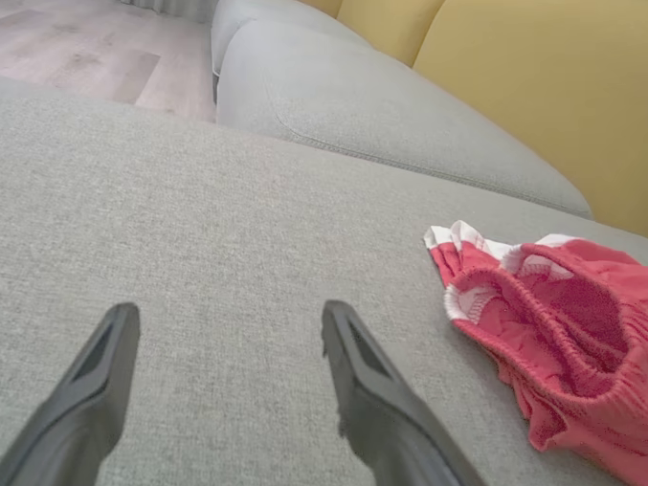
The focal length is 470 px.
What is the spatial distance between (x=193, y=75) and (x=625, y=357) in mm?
2118

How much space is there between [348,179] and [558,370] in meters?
0.21

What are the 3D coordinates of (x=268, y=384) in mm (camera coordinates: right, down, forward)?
(-21, 56, 181)

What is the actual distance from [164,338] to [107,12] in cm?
315.0

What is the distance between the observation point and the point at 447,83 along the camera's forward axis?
57.54 inches

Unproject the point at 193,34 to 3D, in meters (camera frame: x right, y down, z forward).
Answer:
(-0.801, -1.292, 2.884)

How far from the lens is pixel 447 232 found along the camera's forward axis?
32.2cm

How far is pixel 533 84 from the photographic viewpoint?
3.649 ft

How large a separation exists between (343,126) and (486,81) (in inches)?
29.17

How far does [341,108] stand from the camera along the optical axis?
2.387ft

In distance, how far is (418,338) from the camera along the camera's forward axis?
0.24 meters

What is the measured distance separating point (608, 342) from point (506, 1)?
129.0 centimetres

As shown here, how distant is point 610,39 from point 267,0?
1.58 m

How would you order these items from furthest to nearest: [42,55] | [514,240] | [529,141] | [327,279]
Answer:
[42,55] → [529,141] → [514,240] → [327,279]

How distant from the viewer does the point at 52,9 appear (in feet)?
7.67

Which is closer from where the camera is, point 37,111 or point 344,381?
point 344,381

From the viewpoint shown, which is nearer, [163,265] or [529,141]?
[163,265]

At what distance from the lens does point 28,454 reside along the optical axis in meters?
0.06

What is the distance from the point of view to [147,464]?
5.44 inches

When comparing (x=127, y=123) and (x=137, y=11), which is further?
(x=137, y=11)

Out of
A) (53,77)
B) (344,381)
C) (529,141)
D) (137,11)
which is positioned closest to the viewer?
(344,381)

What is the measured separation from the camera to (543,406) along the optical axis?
0.699ft

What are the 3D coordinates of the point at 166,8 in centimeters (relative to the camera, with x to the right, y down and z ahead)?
(-111.1, -167.6, 327.5)
